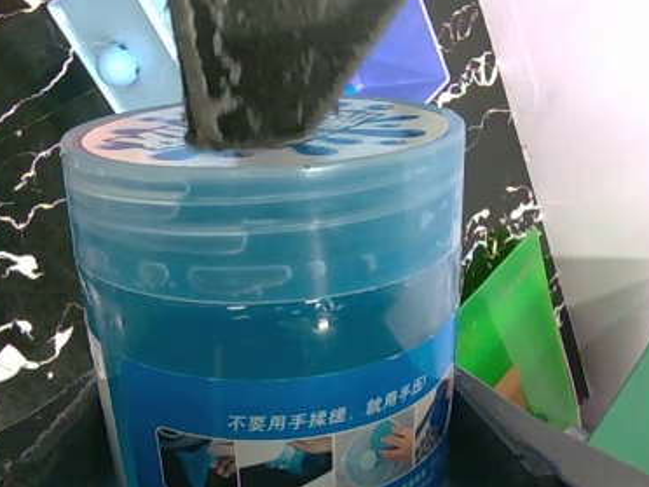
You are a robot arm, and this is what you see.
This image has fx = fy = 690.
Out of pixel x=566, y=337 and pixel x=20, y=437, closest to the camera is pixel x=20, y=437.
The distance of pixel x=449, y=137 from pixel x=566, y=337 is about 642 millimeters.
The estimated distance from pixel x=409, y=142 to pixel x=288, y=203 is 21 millimeters.
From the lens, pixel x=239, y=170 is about 82 millimeters away.
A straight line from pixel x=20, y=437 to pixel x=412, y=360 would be 59 millimeters long.
